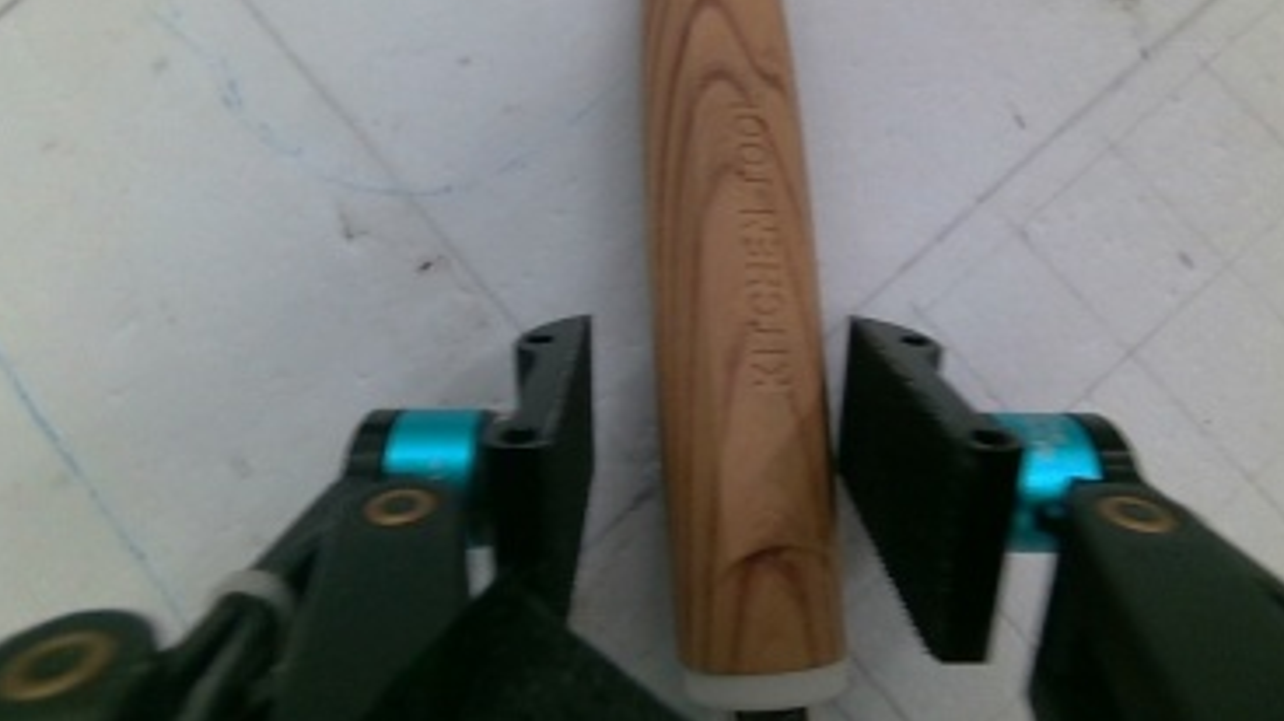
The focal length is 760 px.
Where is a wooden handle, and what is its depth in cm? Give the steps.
Pixel: (743, 407)
Edges: (655, 303), (816, 291)
Apparent size = √((816 - 655)² + (303 - 291)²) = 161 px
Actual size ≈ 2.0 cm
Depth = focal length · actual size / apparent size = 760 · 2.0 / 161 = 9.4 cm
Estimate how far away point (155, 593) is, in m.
0.11
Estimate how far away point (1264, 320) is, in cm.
11.0
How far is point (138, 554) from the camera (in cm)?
10.9
